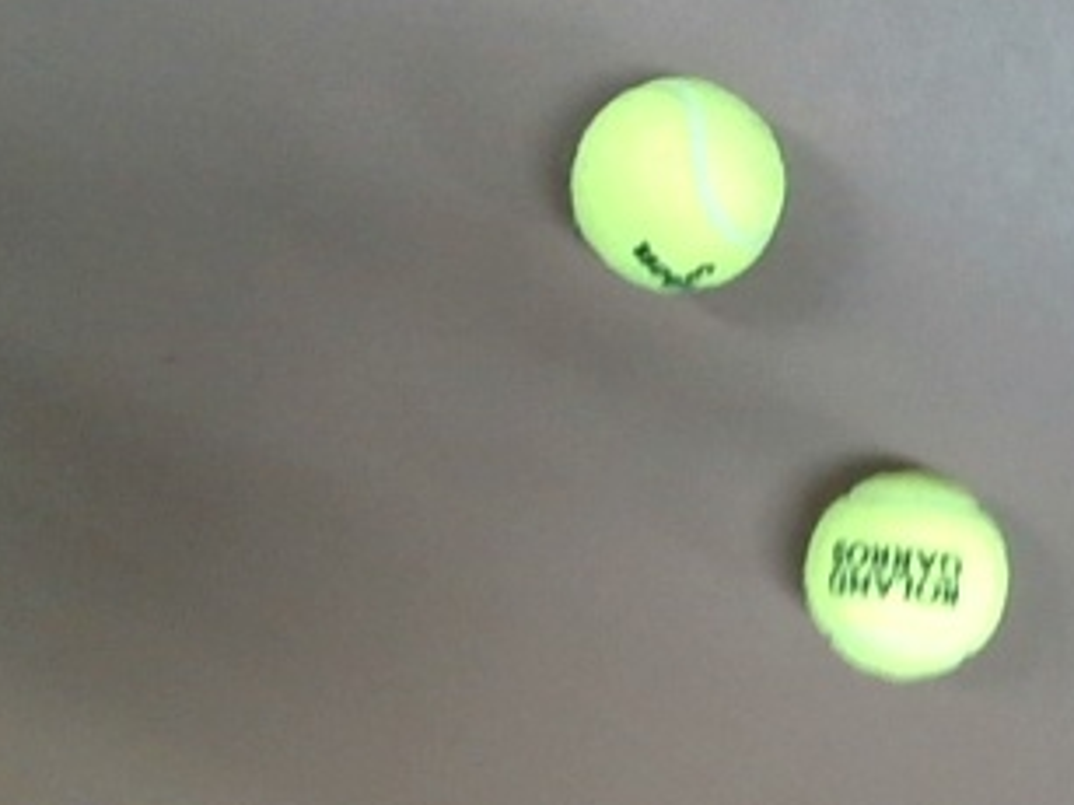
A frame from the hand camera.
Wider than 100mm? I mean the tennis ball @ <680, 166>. no
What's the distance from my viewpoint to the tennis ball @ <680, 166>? Estimated at 0.407m.
